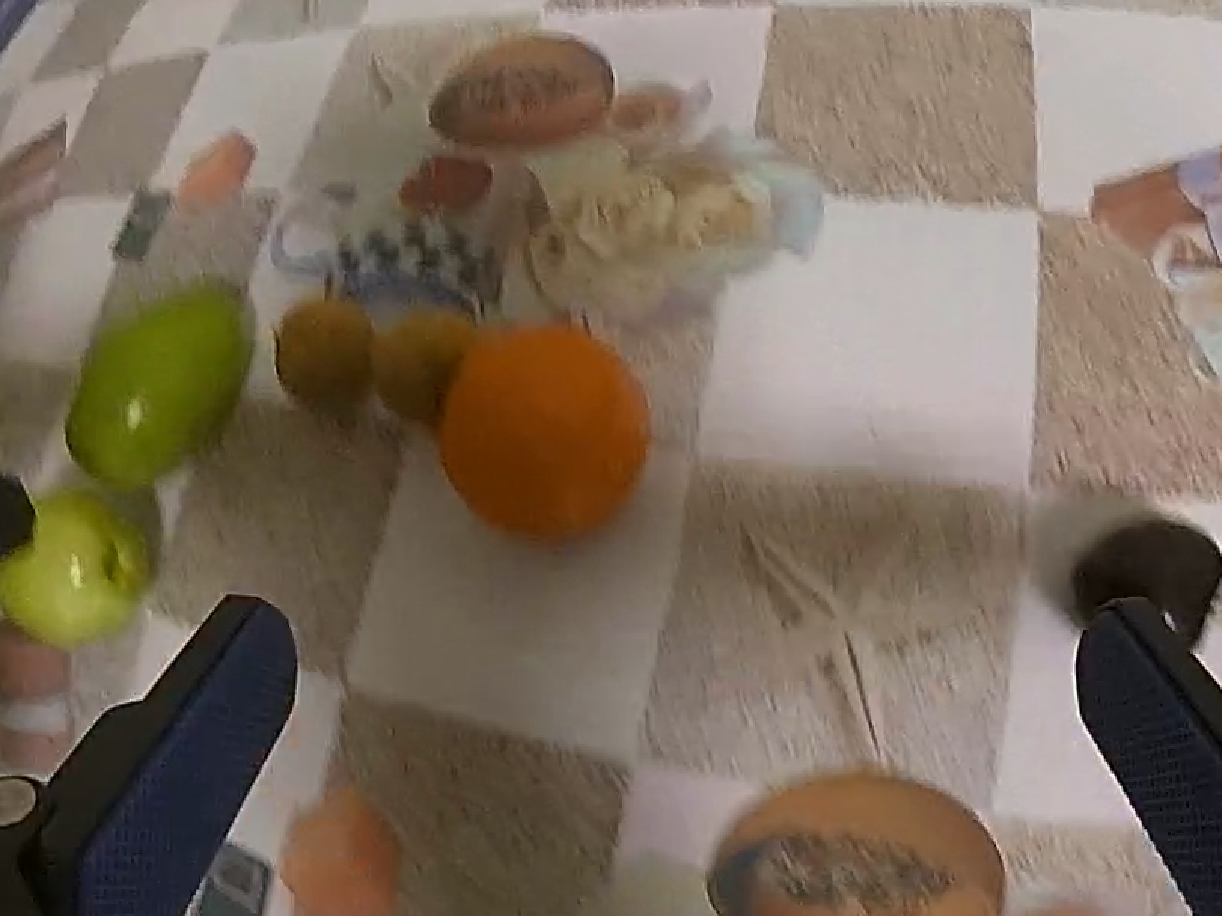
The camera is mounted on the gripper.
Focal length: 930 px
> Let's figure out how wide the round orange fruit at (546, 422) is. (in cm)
3.8 centimetres.
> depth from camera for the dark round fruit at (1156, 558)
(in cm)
13.7 centimetres.
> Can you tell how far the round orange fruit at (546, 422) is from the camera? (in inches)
6.3 inches.
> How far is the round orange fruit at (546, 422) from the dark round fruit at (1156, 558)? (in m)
0.107 metres.
